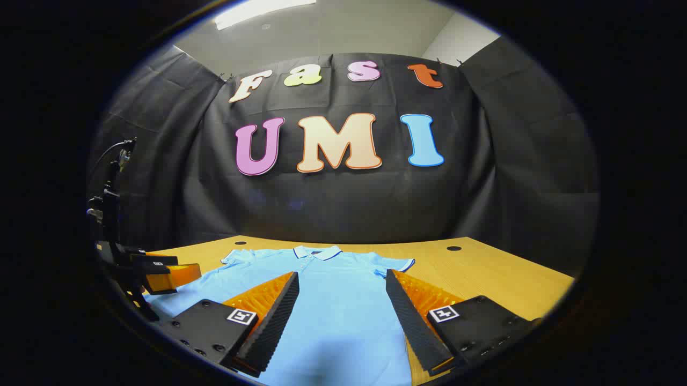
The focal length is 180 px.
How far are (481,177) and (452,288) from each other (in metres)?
0.660

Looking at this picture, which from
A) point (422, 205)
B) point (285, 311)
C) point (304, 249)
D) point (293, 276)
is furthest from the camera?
point (422, 205)

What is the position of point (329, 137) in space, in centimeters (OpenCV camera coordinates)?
(-6.3, -30.0, 71.1)

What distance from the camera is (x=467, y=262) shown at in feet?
1.237

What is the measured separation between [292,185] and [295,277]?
0.630 metres

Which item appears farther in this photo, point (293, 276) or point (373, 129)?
point (373, 129)

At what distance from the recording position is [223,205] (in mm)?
744

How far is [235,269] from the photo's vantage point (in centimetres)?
36.3

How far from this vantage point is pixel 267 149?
0.705 m

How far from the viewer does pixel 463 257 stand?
418mm

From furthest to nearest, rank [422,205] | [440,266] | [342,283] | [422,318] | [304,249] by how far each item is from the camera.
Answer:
1. [422,205]
2. [304,249]
3. [440,266]
4. [342,283]
5. [422,318]

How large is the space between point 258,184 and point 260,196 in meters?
0.066

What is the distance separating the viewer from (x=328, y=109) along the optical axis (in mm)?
718

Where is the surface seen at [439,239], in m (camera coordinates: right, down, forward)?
(0.434, 0.219, 0.675)

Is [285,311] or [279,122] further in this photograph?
[279,122]

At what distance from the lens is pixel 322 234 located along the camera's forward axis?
0.731 m

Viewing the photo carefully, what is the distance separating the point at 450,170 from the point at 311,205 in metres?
0.644

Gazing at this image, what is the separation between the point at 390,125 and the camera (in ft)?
2.274

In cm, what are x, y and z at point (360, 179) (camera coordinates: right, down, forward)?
(6.9, -8.6, 70.0)

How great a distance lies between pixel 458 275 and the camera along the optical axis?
0.320 metres

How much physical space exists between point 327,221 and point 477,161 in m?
0.804

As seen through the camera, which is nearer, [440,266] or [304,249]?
[440,266]

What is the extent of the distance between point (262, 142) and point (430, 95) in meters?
0.902
